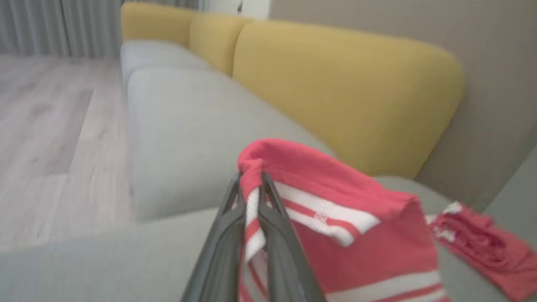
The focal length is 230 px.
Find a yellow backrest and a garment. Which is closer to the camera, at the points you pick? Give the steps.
Yellow backrest: at (366, 87), depth ≈ 65.3 cm
Garment: at (490, 248), depth ≈ 33.9 cm
Depths: 33.9 < 65.3
Closer: garment
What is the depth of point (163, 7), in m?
2.24
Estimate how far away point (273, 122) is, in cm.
81.4
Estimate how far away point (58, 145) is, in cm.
111.7
